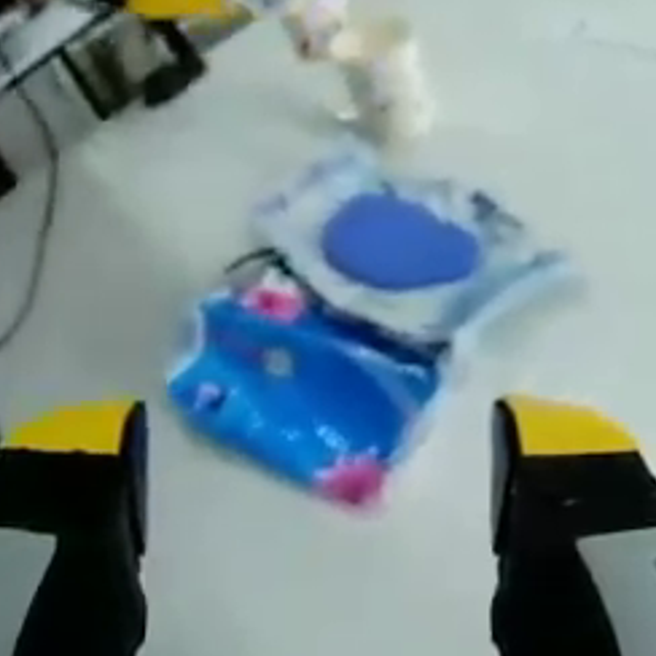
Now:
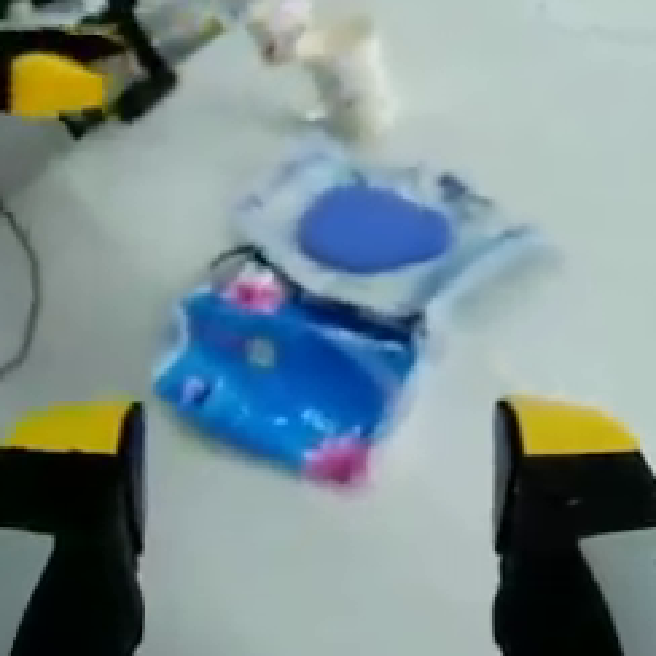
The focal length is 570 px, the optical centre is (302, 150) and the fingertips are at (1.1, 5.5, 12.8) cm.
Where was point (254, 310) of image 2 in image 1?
[273, 319]
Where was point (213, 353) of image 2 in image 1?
[229, 359]
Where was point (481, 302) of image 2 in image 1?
[508, 330]
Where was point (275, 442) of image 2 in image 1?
[289, 456]
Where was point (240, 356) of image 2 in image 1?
[257, 365]
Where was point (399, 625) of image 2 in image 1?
[403, 646]
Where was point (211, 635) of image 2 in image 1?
[216, 642]
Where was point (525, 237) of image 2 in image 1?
[556, 266]
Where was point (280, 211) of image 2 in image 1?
[306, 215]
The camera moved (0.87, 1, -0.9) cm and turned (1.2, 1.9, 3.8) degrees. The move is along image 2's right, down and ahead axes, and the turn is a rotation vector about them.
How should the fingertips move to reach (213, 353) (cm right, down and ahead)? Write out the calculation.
In image 1: (229, 359)
Lens distortion: small
Without the rotation = (229, 359) rotated by (-1.2, -1.9, -3.8) degrees = (224, 379)
Disparity in y = 379 - 353 = 26 px
Pixels from centre = 379 - 150 = 229 px
Depth = (focal length × move down - pixels from centre × move ahead) / disparity = (570 × 1 - 229 × (-0.9)) / 26 = (570 - (-206.1)) / 26 = 776.1 / 26 = 29.9 cm
Right of the camera ≈ -4.9 cm
Down from the camera ≈ 11.2 cm
Offset = (right, down, depth) - fingertips = (-4.9, 11.2, 29.9) - (1.1, 5.5, 12.8) = (-6.0, 5.7, 17.1) cm
Between the fingers? no
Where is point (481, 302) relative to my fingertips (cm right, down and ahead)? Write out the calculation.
In image 1: (508, 330)
Lens distortion: too large to triangulate
Estimated depth ≈ 28.4 cm
Right of the camera ≈ 9.5 cm
Down from the camera ≈ 8.1 cm
Offset = (right, down, depth) - fingertips = (9.5, 8.1, 28.4) - (1.1, 5.5, 12.8) = (8.4, 2.6, 15.6) cm
Between the fingers? no
